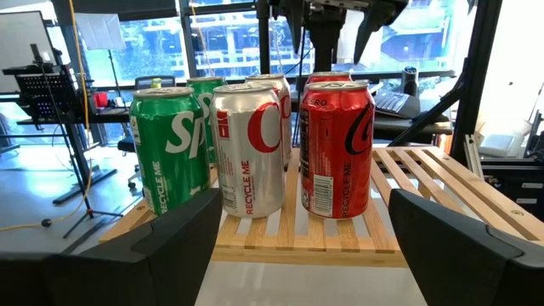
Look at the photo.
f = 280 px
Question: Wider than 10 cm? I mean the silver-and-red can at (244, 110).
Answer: no

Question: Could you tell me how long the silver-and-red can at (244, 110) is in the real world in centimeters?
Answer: 12.1

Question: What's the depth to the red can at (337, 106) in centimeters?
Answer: 21.8

